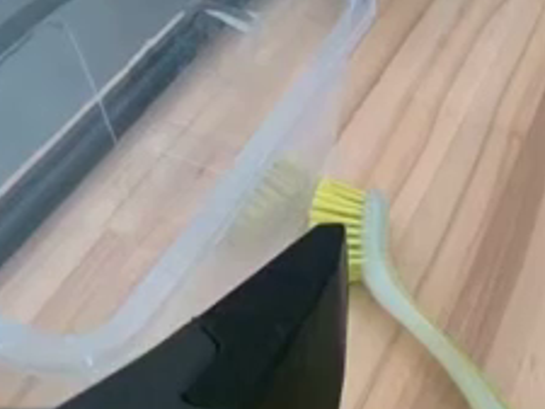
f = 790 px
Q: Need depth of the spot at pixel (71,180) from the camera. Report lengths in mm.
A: The depth is 508 mm.
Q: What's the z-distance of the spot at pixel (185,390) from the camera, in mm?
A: 66 mm from the camera.
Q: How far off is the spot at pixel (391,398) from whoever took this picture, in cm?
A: Its depth is about 41.3 cm.
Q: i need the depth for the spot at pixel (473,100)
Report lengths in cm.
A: The spot at pixel (473,100) sits about 55.1 cm away.
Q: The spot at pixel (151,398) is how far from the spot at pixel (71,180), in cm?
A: approx 45.8 cm
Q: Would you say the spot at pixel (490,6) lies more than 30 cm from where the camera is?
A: Yes.
